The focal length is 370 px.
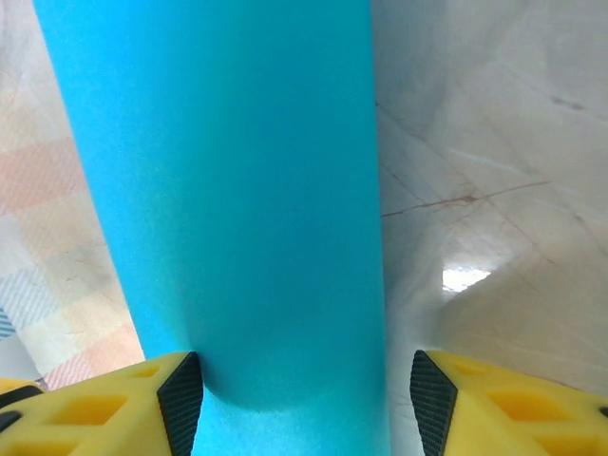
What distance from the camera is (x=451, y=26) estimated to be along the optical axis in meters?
0.067

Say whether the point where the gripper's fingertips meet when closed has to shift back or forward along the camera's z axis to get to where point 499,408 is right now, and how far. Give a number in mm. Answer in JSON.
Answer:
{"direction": "back", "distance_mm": 30}

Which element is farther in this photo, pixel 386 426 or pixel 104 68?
pixel 386 426

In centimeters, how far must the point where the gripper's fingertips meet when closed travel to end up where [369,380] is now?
1.7

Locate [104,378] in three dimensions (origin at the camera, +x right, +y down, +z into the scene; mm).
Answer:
(-39, 30, 74)

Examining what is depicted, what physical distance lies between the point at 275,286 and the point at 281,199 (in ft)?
0.064

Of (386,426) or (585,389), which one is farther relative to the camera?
(386,426)

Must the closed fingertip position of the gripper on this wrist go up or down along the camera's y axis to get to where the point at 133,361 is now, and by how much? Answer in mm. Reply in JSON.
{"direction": "down", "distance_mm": 57}

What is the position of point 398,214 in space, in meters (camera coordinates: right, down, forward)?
(0.024, -0.004, 0.089)

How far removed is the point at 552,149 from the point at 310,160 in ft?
0.142

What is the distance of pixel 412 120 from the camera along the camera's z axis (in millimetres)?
78

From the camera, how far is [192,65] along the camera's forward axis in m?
0.067

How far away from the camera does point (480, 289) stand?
84mm

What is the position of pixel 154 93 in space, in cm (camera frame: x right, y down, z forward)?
(-2.8, -2.6, 7.0)

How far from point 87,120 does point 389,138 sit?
66 millimetres

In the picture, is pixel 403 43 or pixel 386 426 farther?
pixel 386 426

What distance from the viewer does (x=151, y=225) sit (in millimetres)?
82

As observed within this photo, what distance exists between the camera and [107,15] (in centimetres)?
6.7

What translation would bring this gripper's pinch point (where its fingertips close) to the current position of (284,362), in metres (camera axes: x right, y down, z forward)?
(-0.005, -0.004, -0.005)

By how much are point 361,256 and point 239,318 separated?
31 mm

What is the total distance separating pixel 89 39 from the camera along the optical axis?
71mm

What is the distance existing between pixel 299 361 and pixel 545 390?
1.93 inches

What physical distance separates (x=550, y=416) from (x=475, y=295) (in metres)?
0.028

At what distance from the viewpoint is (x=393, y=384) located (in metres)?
0.114

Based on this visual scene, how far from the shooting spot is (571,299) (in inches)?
2.89
